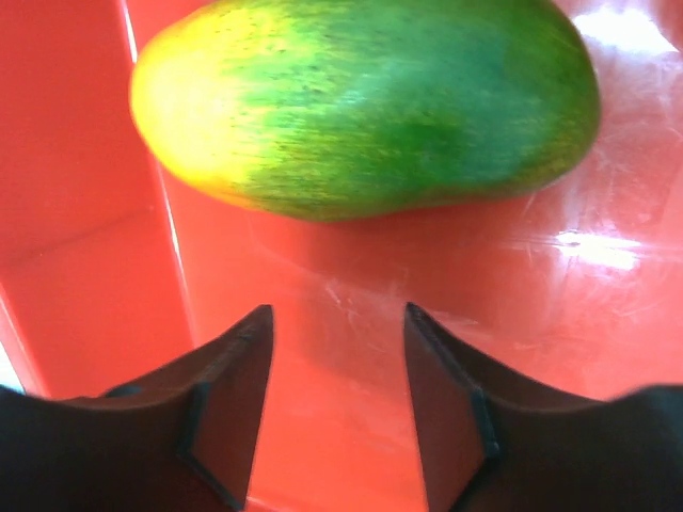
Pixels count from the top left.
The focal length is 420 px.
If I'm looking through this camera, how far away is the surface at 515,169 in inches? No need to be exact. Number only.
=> 4
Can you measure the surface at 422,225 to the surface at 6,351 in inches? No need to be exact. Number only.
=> 6
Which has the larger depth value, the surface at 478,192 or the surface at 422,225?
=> surface at 422,225
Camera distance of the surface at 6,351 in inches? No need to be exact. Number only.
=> 6
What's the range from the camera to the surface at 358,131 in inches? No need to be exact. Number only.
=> 3
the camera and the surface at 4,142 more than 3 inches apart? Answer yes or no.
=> yes
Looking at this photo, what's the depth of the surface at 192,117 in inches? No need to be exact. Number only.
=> 4
